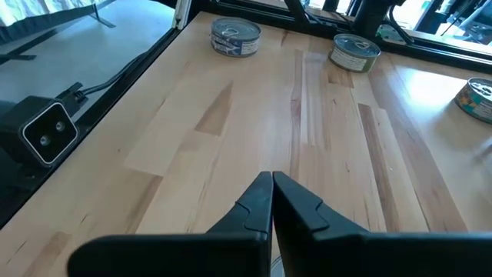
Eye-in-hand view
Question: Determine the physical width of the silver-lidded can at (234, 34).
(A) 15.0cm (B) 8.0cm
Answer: (B) 8.0cm

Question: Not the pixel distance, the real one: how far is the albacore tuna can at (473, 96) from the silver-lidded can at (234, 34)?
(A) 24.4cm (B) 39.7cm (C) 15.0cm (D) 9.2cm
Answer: (B) 39.7cm

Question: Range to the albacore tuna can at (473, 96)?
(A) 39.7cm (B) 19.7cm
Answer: (A) 39.7cm

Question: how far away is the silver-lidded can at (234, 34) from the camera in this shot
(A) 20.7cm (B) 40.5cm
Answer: (B) 40.5cm

